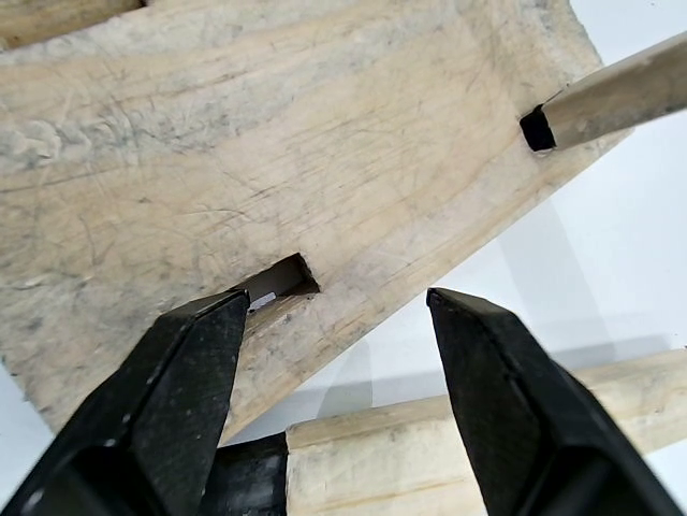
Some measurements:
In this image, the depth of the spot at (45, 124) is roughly 90 millimetres.
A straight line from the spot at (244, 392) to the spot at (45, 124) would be 95 millimetres long.
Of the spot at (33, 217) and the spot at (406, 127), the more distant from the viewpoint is the spot at (406, 127).
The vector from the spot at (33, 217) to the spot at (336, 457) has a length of 113 millimetres.
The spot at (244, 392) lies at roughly 100 millimetres from the camera.
